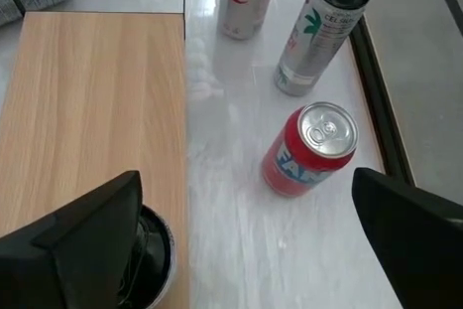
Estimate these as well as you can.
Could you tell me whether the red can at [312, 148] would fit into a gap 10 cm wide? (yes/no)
Yes.
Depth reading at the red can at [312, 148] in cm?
Somewhere near 27.3 cm.
